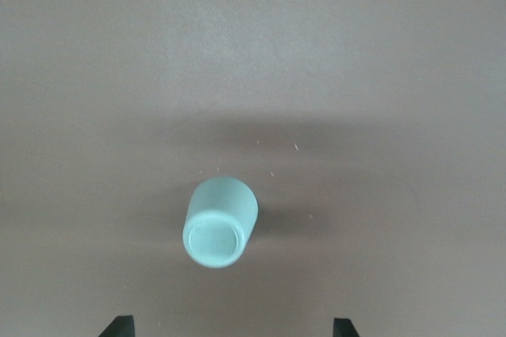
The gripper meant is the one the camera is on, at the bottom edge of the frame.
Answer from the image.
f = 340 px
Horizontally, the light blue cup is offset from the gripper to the left.
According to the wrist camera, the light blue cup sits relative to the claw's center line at 1.3 inches up.
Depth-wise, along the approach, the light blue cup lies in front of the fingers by 5.2 inches.
